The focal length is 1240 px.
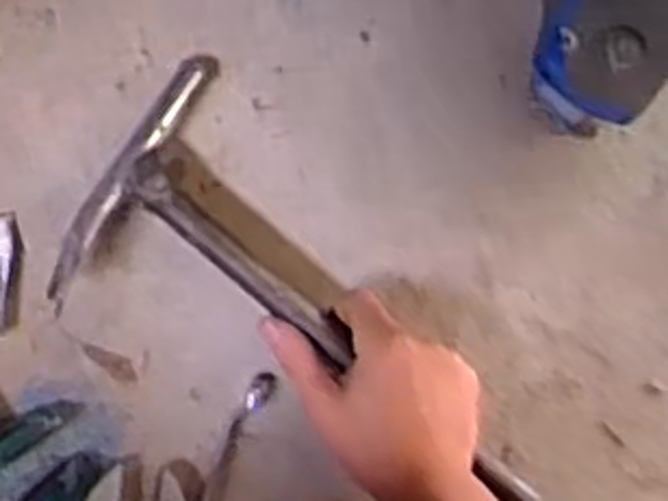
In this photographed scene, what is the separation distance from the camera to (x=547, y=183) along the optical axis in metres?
0.78

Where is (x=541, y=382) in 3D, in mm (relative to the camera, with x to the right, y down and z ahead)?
(121, 78, 774)

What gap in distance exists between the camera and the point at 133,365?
0.70 metres

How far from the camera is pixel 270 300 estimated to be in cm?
69.9

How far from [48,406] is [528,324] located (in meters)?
0.29

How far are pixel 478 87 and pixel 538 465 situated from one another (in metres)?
0.23

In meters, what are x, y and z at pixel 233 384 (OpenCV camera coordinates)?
(-0.059, 0.078, 0.723)

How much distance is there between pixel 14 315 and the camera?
678mm

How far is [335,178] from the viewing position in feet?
2.44

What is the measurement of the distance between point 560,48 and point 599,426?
0.793 feet

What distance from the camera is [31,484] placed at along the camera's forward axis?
690mm

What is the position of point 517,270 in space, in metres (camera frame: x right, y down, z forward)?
(0.108, 0.011, 0.772)

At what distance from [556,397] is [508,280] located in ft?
0.25

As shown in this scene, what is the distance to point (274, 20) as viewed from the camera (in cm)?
72.8

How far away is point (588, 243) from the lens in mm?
787

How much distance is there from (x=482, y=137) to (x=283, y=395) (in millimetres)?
199

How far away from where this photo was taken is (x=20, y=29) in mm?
684

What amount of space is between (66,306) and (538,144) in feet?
1.00
